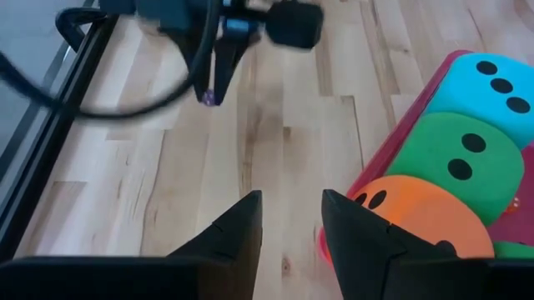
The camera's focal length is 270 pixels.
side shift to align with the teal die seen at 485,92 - 17 centimeters right
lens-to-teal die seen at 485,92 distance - 22 centimeters
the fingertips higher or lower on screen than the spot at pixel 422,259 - higher
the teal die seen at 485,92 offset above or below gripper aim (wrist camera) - 3 centimeters up
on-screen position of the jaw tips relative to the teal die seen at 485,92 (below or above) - below
